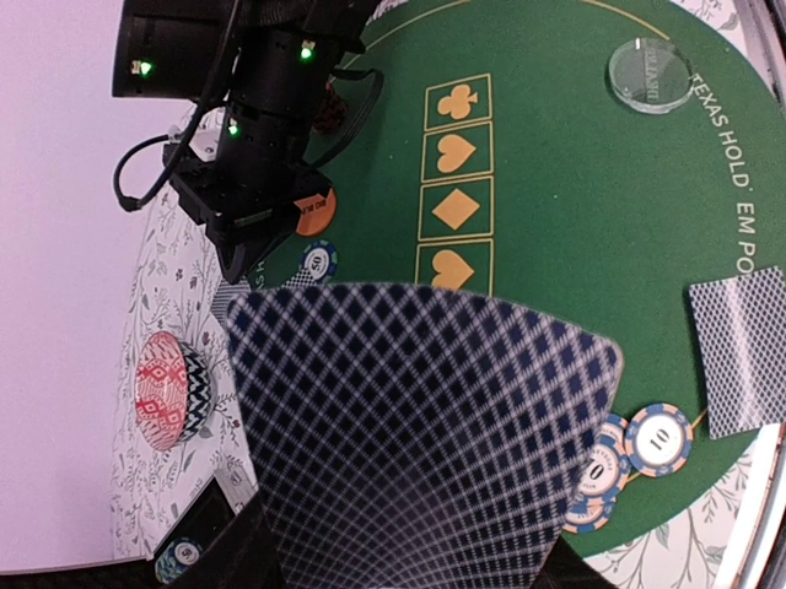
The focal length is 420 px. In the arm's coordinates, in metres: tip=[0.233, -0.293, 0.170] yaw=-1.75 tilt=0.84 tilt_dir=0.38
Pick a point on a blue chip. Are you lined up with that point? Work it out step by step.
Blue chip: pixel (319, 260)
Spot straight below the gripper: (391, 500)
Error right in the image ≈ -0.162 m
Error up in the image ≈ 0.130 m
Image right, in the arm's axes = (cos(yaw), sin(yaw)) = (cos(-1.75), sin(-1.75)) = (-0.178, -0.984)
Image up, in the arm's axes = (-sin(yaw), cos(yaw)) = (0.984, -0.178)
Move = error right × image right + error up × image up = -0.162 × (-0.178, -0.984) + 0.130 × (0.984, -0.178) = (0.157, 0.136) m
New position = tip + move = (0.233, -0.293) + (0.157, 0.136) = (0.390, -0.157) m
Distance to move = √(0.157² + 0.136²) = 0.208 m
Lined up (within 0.02 m)? 0.208 ≥ 0.02, so no
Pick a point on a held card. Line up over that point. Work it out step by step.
Held card: pixel (418, 430)
Spot straight below the gripper: (391, 500)
Error right in the image ≈ 0.025 m
Error up in the image ≈ 0.022 m
Image right, in the arm's axes = (cos(yaw), sin(yaw)) = (cos(-1.75), sin(-1.75)) = (-0.178, -0.984)
Image up, in the arm's axes = (-sin(yaw), cos(yaw)) = (0.984, -0.178)
Move = error right × image right + error up × image up = 0.025 × (-0.178, -0.984) + 0.022 × (0.984, -0.178) = (0.017, -0.029) m
New position = tip + move = (0.233, -0.293) + (0.017, -0.029) = (0.250, -0.322) m
Distance to move = √(0.017² + (-0.029)²) = 0.034 m
Already lined up (within 0.02 m)? 0.034 ≥ 0.02, so no
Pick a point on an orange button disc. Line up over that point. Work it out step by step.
Orange button disc: pixel (315, 211)
Spot straight below the gripper: (391, 500)
Error right in the image ≈ -0.170 m
Error up in the image ≈ 0.176 m
Image right, in the arm's axes = (cos(yaw), sin(yaw)) = (cos(-1.75), sin(-1.75)) = (-0.178, -0.984)
Image up, in the arm's axes = (-sin(yaw), cos(yaw)) = (0.984, -0.178)
Move = error right × image right + error up × image up = -0.170 × (-0.178, -0.984) + 0.176 × (0.984, -0.178) = (0.203, 0.136) m
New position = tip + move = (0.233, -0.293) + (0.203, 0.136) = (0.436, -0.157) m
Distance to move = √(0.203² + 0.136²) = 0.244 m
Already lined up (within 0.02 m)? 0.244 ≥ 0.02, so no
